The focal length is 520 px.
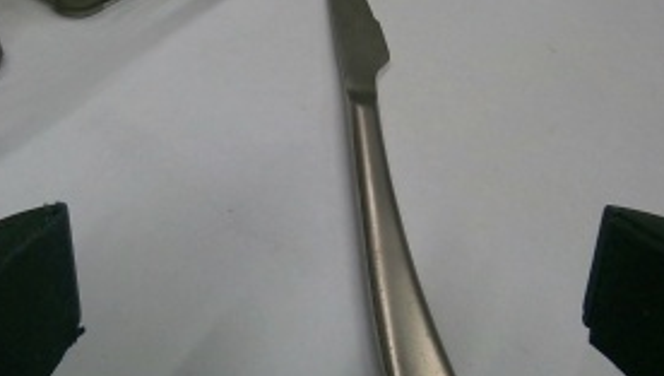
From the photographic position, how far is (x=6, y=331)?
0.07 metres

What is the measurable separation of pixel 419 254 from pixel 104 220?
0.09 m

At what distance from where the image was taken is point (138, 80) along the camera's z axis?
179 mm

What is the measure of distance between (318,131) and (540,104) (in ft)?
0.30

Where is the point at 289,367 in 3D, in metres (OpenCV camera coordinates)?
(-0.011, 0.045, 0.130)

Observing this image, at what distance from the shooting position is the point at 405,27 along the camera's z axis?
22.8 cm

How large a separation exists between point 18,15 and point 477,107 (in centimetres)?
17.8

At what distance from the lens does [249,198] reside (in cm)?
15.8

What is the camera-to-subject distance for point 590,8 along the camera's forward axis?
0.875ft

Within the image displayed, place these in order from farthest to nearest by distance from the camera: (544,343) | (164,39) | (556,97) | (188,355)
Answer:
1. (556,97)
2. (164,39)
3. (544,343)
4. (188,355)

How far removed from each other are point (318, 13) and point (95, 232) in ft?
0.44

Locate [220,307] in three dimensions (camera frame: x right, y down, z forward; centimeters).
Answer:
(-3.0, 3.1, 13.5)

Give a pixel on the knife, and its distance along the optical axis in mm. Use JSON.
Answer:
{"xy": [381, 225], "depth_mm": 157}

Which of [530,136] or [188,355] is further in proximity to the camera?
[530,136]

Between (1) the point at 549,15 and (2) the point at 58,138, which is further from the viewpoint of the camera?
(1) the point at 549,15

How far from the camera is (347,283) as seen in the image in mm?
147

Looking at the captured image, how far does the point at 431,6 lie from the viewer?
0.24m

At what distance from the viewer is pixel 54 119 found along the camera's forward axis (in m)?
0.16
